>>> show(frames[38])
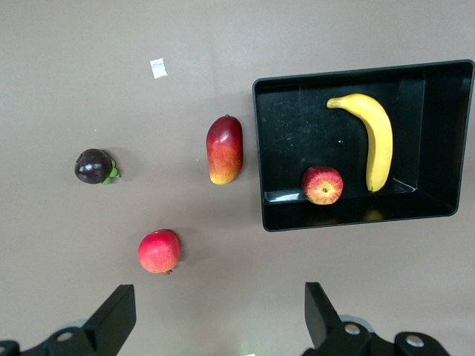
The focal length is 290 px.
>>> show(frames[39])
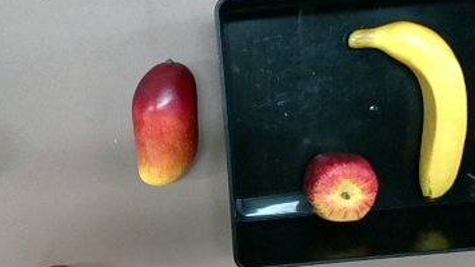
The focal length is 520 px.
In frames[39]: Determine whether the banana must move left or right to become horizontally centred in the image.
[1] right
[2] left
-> [2]
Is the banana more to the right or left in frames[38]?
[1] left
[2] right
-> [2]
